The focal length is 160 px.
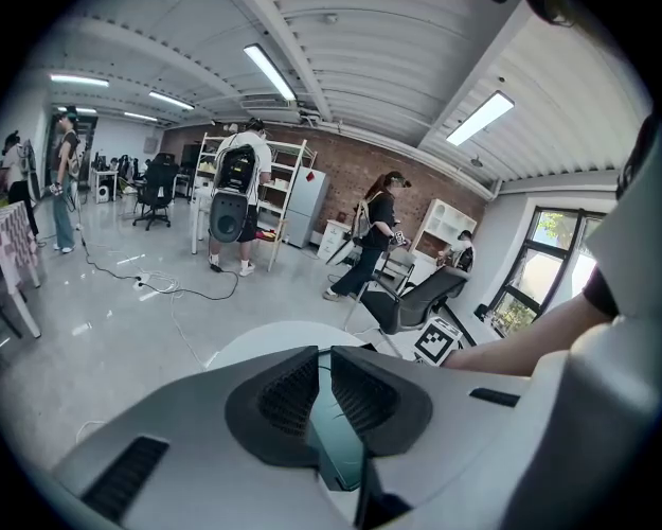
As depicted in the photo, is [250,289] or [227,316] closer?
[227,316]

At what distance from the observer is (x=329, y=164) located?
2918 mm

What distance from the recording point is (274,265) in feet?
6.90

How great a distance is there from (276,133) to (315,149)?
1.03m

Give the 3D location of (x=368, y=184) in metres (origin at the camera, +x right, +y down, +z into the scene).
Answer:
(0.732, -1.575, 2.907)

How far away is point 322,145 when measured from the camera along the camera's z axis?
9.234 ft

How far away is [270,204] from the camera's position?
3080mm

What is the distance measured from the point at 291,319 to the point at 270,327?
1.00 m

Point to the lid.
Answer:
[336,436]

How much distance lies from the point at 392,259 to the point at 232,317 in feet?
8.31

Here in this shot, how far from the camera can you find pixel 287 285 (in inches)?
71.08

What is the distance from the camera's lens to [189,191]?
3.38m

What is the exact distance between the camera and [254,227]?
1520mm

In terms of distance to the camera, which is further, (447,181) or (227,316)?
(447,181)

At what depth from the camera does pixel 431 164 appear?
2394 millimetres

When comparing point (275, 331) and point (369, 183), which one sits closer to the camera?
point (275, 331)

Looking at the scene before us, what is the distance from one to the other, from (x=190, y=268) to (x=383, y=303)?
1.95 meters

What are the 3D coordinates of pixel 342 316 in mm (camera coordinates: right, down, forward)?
(126, 550, 1650)
